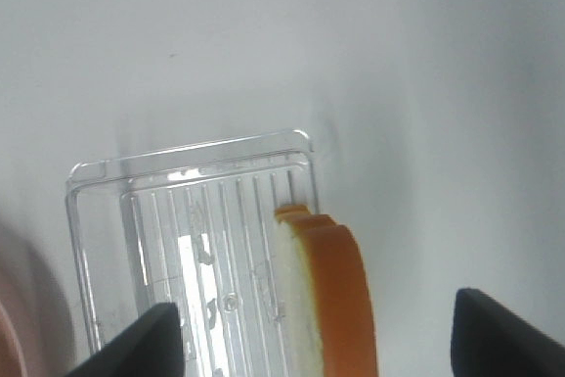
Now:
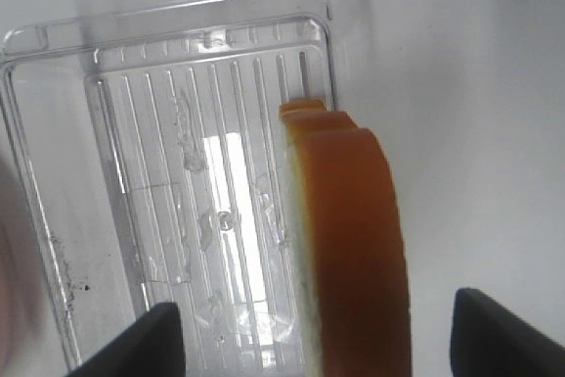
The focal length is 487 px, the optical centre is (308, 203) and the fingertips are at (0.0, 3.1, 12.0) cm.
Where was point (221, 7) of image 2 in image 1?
[229, 146]
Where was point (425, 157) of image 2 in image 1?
[386, 245]
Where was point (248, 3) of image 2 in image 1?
[250, 142]
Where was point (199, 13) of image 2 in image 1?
[213, 150]
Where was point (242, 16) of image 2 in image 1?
[246, 151]
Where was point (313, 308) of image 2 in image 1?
[315, 337]
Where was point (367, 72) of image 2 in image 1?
[337, 183]
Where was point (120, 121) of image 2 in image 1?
[147, 227]
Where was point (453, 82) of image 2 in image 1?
[403, 188]
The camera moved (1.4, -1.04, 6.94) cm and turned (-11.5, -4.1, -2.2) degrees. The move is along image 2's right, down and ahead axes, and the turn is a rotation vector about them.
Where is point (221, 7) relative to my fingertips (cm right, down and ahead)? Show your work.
Same point in image 1: (229, 146)
Lens distortion: small
With the camera's turn undone = (229, 146) rotated by (11.5, 4.1, 2.2) degrees = (266, 42)
Disparity in x = 266 - 221 = 45 px
Pixels from centre = 266 - 308 = -42 px
Depth = (focal length * move right - pixels from centre * move ahead) / disparity = (487 * 1.4 - (-42) * 6.94) / 45 = (681.8 - (-291.48)) / 45 = 973.28 / 45 = 21.6 cm
Right of the camera = (x - centre x) * depth / focal length = (221 - 308) * 21.6 / 487 = -3.9 cm
Down from the camera = (y - centre y) * depth / focal length = (7 - 203) * 21.6 / 487 = -8.7 cm
Offset = (right, down, depth) - fingertips = (-3.9, -8.7, 21.6) - (0.0, 3.1, 12.0) = (-3.9, -11.8, 9.6) cm
Would closing now pinch that exact spot? no
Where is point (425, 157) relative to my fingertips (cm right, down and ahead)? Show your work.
Same point in image 1: (386, 245)
Lens distortion: small
With the camera's turn undone = (386, 245) rotated by (11.5, 4.1, 2.2) degrees = (423, 150)
Disparity in y = 150 - 157 = -7 px, too small to triangulate
Depth by eye: about 23.0 cm
Right of the camera = (x - centre x) * depth / focal length = (425 - 308) * 23.0 / 487 = 5.5 cm
Down from the camera = (y - centre y) * depth / focal length = (157 - 203) * 23.0 / 487 = -2.2 cm
Offset = (right, down, depth) - fingertips = (5.5, -2.2, 23.0) - (0.0, 3.1, 12.0) = (5.5, -5.3, 11.0) cm
Would closing now pinch that exact spot? no
